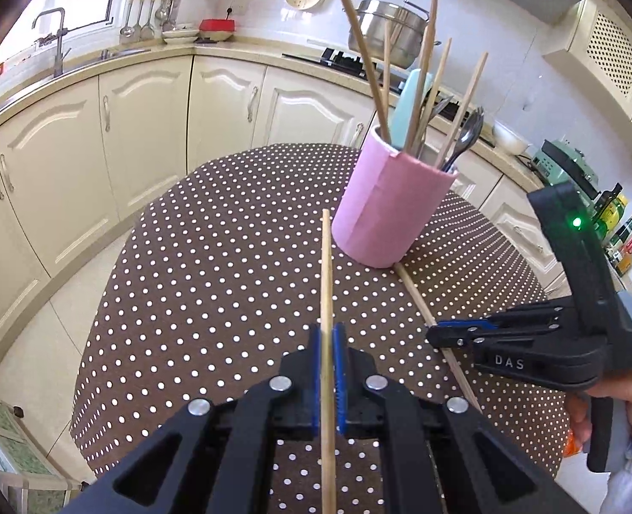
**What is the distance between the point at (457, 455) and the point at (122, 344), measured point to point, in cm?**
Approximately 18.4 cm

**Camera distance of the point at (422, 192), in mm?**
Approximately 179 mm

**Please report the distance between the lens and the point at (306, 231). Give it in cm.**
Approximately 24.8 cm

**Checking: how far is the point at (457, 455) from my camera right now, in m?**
Approximately 0.045 m

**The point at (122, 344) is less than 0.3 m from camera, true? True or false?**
True

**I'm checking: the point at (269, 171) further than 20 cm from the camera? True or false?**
True

